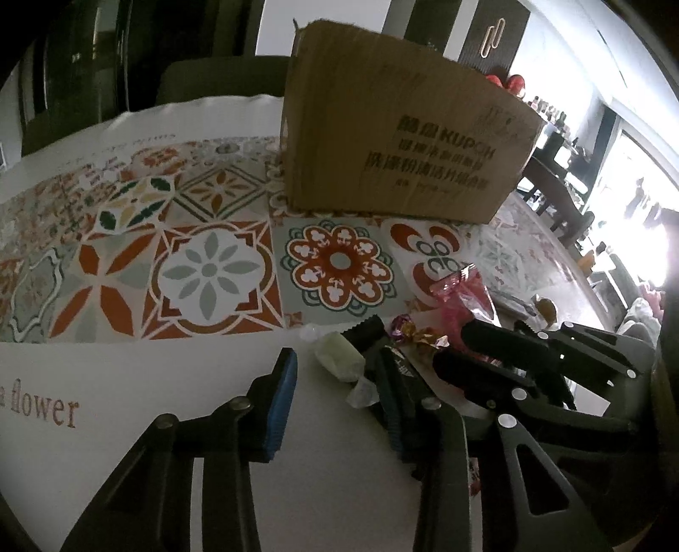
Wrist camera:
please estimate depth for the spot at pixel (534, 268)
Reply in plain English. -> The distance between the lens and the spot at pixel (534, 268) is 24.9 centimeters.
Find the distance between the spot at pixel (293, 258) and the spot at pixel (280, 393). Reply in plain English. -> The vector from the spot at pixel (293, 258) to the spot at pixel (280, 393) has a length of 10.9 centimeters.
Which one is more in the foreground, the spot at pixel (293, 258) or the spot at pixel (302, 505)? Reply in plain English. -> In the depth comparison of the spot at pixel (293, 258) and the spot at pixel (302, 505), the closer one is the spot at pixel (302, 505).
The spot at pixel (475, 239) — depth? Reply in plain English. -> The spot at pixel (475, 239) is at a depth of 24.6 centimeters.
